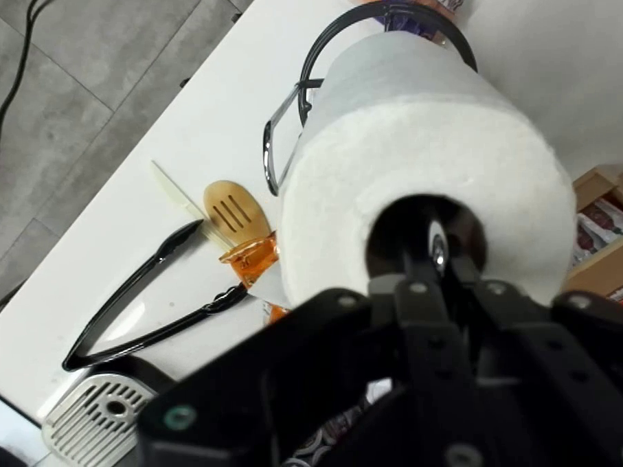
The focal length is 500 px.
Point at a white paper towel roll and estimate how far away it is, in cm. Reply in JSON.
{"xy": [415, 131], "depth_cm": 15.6}
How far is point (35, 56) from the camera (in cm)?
138.5
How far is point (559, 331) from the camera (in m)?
0.10
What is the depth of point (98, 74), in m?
1.40
